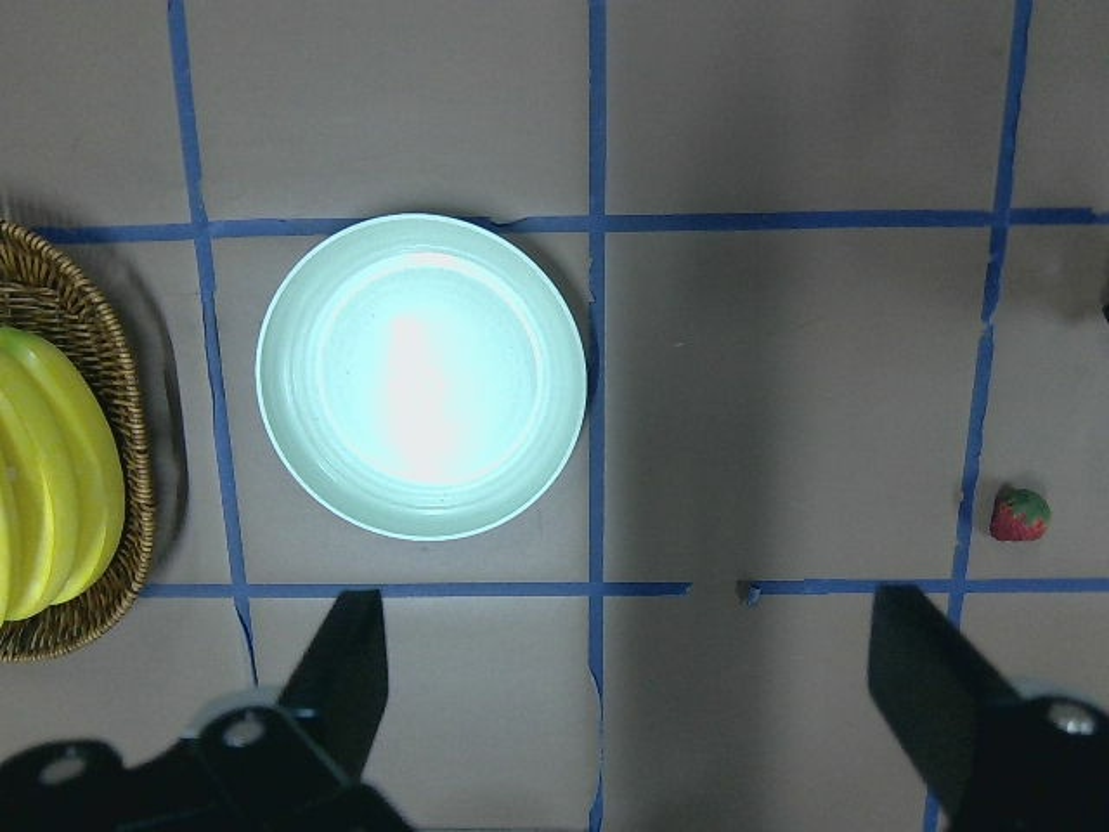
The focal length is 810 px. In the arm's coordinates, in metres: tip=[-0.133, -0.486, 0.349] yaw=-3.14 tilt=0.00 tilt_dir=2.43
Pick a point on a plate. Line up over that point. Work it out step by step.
Plate: pixel (421, 363)
Where the gripper would land: (598, 359)
Error right in the image ≈ -0.108 m
Error up in the image ≈ -0.001 m
Image right, in the arm's axes = (cos(yaw), sin(yaw)) = (cos(-3.14), sin(-3.14)) = (-1.000, -0.002)
Image up, in the arm's axes = (-sin(yaw), cos(yaw)) = (0.002, -1.000)
Move = error right × image right + error up × image up = -0.108 × (-1.000, -0.002) + (-0.001) × (0.002, -1.000) = (0.108, 0.001) m
Target = tip + move = (-0.133, -0.486) + (0.108, 0.001) = (-0.025, -0.485) m
Distance to move = √(0.108² + 0.001²) = 0.108 m
Lined up before the move (within 0.02 m)? 0.108 ≥ 0.02, so no
